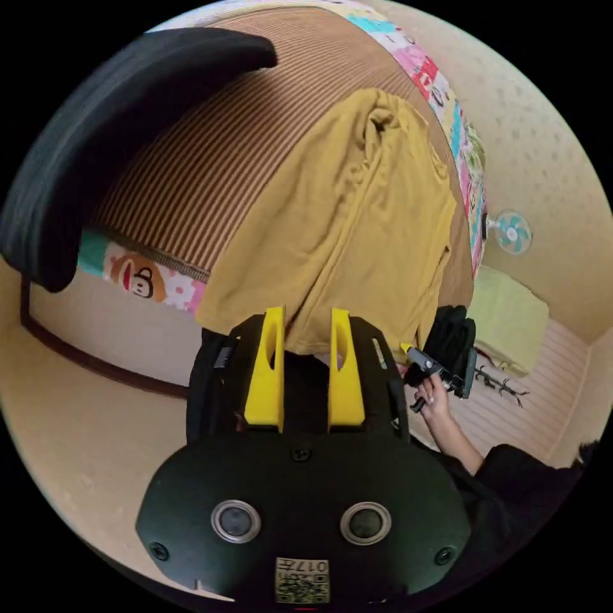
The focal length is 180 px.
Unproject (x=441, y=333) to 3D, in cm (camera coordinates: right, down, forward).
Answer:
(58.4, 9.1, 67.3)

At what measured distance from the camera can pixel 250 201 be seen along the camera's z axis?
0.698 ft

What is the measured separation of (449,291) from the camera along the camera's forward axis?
0.83m

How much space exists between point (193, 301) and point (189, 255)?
0.227 ft

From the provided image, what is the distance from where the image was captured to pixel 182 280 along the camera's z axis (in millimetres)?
208

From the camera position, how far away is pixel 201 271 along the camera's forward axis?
214 millimetres

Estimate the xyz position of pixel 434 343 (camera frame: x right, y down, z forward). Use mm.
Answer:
(558, 135, 689)

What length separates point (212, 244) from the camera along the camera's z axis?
0.688 feet

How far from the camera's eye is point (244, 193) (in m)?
0.20

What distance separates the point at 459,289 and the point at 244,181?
130.5cm

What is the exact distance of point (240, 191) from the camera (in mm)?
200

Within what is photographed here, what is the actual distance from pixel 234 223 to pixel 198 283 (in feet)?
0.32

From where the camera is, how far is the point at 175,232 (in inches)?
6.94

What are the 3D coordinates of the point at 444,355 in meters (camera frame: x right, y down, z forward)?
(0.606, 0.194, 0.669)

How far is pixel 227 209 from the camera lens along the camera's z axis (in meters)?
0.20
